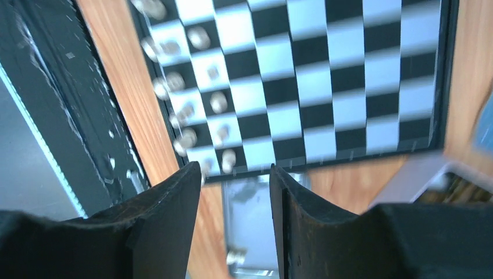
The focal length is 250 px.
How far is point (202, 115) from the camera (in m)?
0.292
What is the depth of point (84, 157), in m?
0.346
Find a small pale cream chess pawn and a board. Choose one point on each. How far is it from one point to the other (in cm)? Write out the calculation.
Small pale cream chess pawn: pixel (185, 142), depth ≈ 28.0 cm
Board: pixel (331, 70), depth ≈ 26.3 cm
Difference in the image plane ≈ 17.5 cm
Depth difference = 28.0 - 26.3 = 1.7 cm
Distance = √(difference in the image plane² + depth difference²) = √(17.5² + 1.7²) = 17.6 cm
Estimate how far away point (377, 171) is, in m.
0.325
